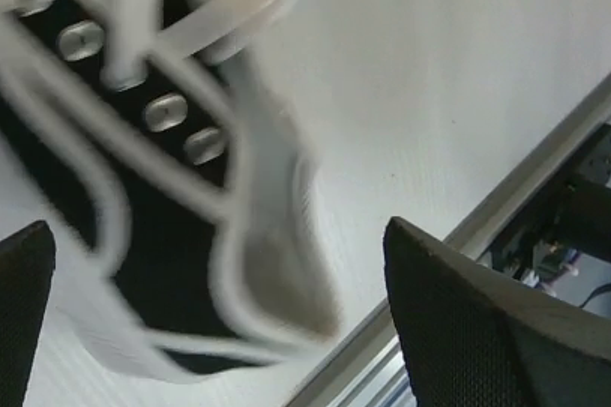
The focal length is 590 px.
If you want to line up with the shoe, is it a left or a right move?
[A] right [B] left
B

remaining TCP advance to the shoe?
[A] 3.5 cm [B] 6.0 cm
A

